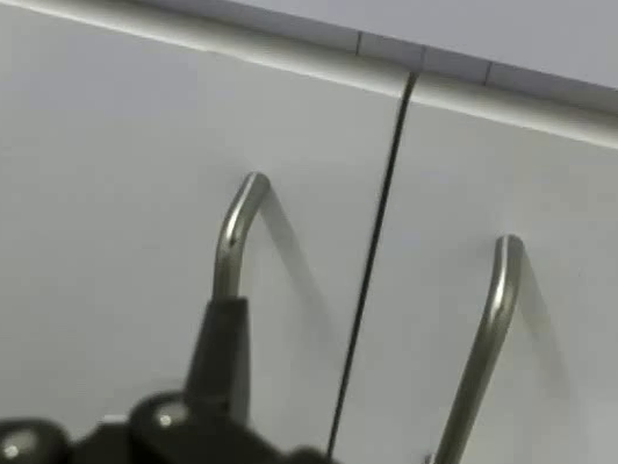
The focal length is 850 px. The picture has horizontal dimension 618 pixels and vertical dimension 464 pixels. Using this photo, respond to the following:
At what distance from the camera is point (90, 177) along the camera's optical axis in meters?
0.295

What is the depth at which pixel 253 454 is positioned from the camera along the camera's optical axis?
0.107 m

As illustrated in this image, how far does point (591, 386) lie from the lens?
0.962 ft

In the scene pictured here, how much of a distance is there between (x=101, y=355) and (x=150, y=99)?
0.128 meters

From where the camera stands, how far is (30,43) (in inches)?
10.61

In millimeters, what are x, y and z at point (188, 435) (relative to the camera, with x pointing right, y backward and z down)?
(-16, -111, 26)

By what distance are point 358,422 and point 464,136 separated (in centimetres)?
13.8

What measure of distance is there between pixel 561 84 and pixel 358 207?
0.242ft

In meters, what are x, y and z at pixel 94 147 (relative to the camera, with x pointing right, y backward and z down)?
(-0.072, -0.288, -0.029)

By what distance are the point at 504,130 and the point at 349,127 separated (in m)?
0.046

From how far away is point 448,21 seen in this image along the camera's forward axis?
231 mm

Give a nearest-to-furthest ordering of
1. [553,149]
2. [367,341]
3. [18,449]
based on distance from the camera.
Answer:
1. [18,449]
2. [553,149]
3. [367,341]

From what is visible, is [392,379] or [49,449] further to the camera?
[392,379]

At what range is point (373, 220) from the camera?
0.900ft

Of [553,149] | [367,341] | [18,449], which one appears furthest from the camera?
[367,341]

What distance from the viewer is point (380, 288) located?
29.1cm

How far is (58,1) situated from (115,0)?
0.69 inches

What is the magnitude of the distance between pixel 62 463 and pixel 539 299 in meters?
0.200

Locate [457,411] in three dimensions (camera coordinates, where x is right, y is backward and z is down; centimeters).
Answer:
(4.8, -27.6, 5.8)

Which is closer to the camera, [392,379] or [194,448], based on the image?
[194,448]

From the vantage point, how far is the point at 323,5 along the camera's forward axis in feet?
0.779

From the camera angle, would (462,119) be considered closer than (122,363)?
Yes

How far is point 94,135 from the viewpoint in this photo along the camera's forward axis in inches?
11.22
